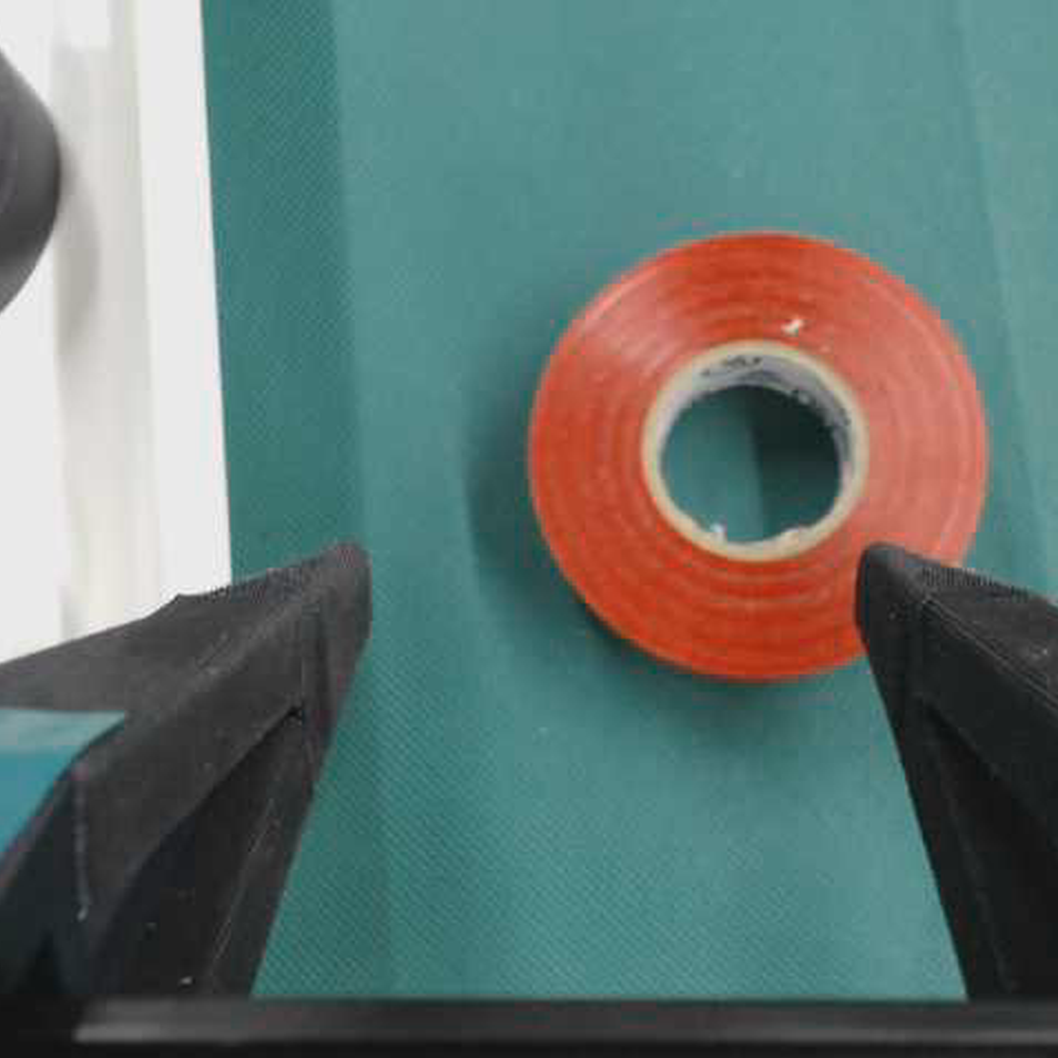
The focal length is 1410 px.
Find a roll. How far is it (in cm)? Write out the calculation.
Location: (779, 311)
Edge pixels: (588, 605), (917, 297)
Apparent span = √((917 - 588)² + (605 - 297)²) = 451 px
Physical span ≈ 7.3 cm
Distance = focal length × physical span / apparent span = 1410 × 7.3 / 451 = 22.8 cm
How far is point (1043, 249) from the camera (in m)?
0.249
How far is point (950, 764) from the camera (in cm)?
13.6
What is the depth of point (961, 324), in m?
0.248
